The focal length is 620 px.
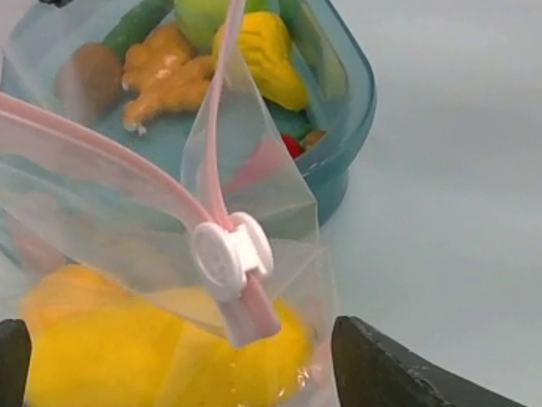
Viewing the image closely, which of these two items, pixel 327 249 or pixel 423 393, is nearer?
pixel 423 393

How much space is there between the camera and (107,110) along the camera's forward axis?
549 millimetres

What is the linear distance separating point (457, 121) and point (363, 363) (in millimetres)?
335

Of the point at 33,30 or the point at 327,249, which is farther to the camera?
the point at 33,30

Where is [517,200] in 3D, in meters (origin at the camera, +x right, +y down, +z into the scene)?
(0.140, -0.001, 0.382)

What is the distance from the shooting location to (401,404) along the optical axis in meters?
0.107

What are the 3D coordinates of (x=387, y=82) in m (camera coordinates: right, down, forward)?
(0.083, -0.089, 0.481)

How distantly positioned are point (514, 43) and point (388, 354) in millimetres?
405

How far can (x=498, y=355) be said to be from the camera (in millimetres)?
321

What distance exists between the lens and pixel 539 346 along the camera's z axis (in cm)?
32.0

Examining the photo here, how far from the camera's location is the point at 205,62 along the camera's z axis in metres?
0.523

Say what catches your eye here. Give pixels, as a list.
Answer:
- yellow lemon (134, 368)
- white slider (228, 255)

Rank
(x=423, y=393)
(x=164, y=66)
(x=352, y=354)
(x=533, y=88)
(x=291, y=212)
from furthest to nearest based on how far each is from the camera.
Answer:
(x=164, y=66)
(x=533, y=88)
(x=291, y=212)
(x=352, y=354)
(x=423, y=393)

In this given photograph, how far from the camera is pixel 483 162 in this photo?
408 mm

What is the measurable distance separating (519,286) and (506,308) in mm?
15

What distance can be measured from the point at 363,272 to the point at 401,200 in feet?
0.192

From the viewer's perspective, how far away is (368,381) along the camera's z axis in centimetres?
12.7

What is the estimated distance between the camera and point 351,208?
0.408 meters
